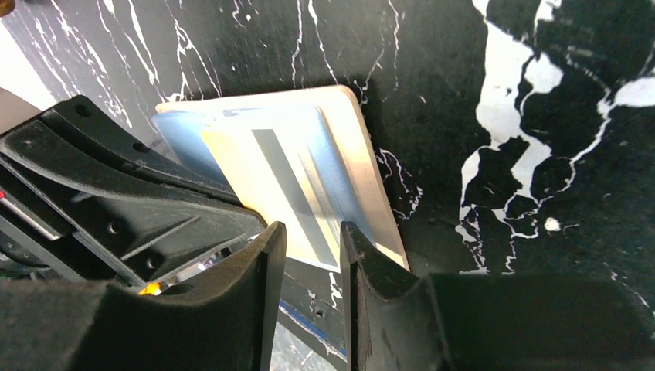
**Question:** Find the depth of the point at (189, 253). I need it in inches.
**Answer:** Looks like 7.5 inches.

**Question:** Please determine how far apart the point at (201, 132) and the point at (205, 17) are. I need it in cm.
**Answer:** About 5.2 centimetres.

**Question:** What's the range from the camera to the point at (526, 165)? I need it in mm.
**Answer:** Close to 89 millimetres.

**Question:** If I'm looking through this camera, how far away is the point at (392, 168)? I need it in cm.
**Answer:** Looks like 12.2 centimetres.

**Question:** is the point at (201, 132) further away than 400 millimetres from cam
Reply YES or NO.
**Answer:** NO.

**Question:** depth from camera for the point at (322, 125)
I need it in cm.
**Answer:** The point at (322, 125) sits about 11.9 centimetres away.

